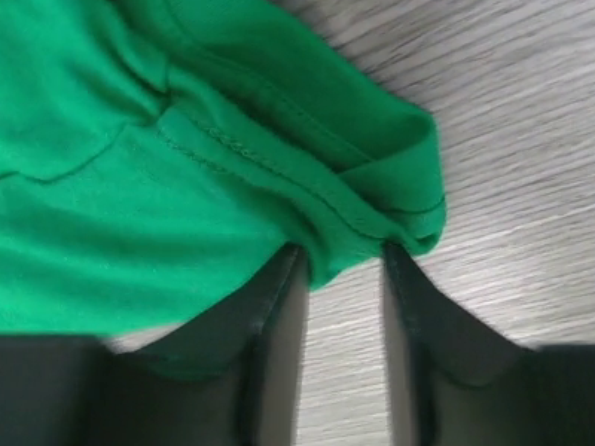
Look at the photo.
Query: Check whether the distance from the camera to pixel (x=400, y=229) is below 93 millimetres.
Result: nope
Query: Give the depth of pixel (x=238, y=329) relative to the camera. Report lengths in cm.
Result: roughly 9.1 centimetres
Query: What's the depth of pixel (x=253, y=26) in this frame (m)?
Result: roughly 0.127 metres
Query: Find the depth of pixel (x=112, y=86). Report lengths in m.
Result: roughly 0.140 metres
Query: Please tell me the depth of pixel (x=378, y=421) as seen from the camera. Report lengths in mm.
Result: roughly 217 millimetres
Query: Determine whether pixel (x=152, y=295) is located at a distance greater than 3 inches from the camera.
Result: yep
